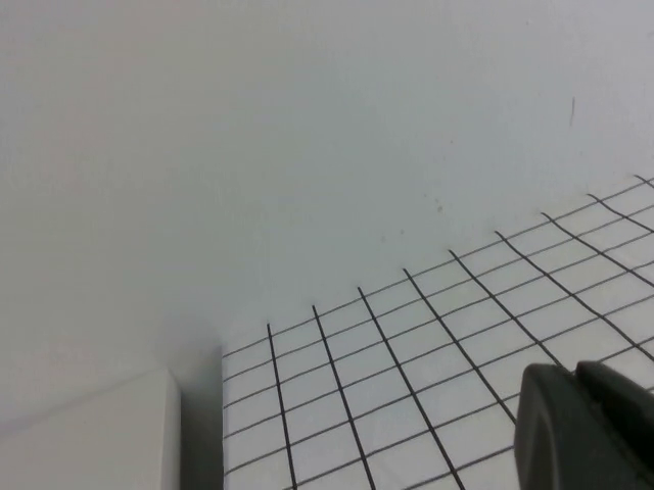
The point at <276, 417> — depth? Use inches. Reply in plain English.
The depth of the point at <276, 417> is 20.5in.
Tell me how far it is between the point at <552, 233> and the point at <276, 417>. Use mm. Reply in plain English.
The straight-line distance between the point at <552, 233> and the point at <276, 417> is 330mm.
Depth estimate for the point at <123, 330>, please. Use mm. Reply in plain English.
From the lens, the point at <123, 330> is about 639mm away.
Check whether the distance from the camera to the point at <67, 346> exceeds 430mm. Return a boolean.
True
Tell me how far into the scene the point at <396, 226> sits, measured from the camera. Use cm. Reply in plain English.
Seen from the camera, the point at <396, 226> lies at a depth of 64.3cm.
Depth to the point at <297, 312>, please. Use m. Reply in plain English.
The distance from the camera to the point at <297, 312> is 0.667m.
